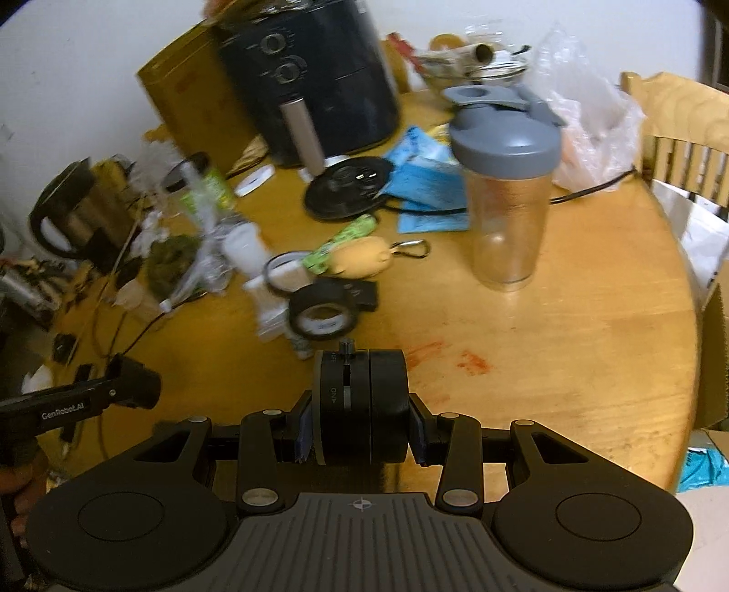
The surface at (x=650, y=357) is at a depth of 242 millimeters.
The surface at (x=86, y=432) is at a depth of 408 millimeters.
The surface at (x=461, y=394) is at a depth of 287 millimeters.
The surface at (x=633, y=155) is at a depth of 274 millimeters.
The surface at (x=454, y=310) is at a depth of 335 millimeters.
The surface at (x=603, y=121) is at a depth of 323 millimeters.
